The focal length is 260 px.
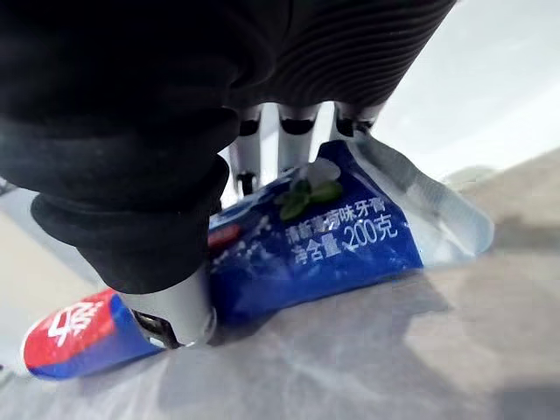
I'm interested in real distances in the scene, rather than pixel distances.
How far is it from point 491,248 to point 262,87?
0.08 m

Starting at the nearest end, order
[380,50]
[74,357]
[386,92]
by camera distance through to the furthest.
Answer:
[380,50] → [386,92] → [74,357]

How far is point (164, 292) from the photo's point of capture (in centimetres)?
6.1

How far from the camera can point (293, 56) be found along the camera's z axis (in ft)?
0.20

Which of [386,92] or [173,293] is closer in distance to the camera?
[173,293]

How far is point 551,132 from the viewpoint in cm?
20.6

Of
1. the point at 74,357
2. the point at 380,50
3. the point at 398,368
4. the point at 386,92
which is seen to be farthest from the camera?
the point at 74,357

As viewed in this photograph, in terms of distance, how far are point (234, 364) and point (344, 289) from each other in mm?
56

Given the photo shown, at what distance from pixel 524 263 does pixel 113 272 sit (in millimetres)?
99

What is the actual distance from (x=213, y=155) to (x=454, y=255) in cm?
5.9

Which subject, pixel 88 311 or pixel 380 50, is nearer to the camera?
pixel 380 50

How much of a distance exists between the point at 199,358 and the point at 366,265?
0.234 ft

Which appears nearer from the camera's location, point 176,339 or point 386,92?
point 176,339

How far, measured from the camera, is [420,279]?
0.206 feet

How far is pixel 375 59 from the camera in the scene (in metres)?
0.07

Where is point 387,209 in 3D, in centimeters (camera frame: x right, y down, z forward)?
(2.8, -0.3, 6.6)

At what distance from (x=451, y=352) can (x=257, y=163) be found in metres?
0.11

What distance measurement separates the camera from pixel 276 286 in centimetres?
7.5

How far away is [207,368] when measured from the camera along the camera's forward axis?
8.6 cm

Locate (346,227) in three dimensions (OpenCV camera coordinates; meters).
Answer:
(0.019, 0.002, 0.071)

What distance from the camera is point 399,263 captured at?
6.5 centimetres

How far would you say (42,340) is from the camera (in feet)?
0.47

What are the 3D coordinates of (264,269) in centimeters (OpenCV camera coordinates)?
(-0.3, 1.4, 7.3)
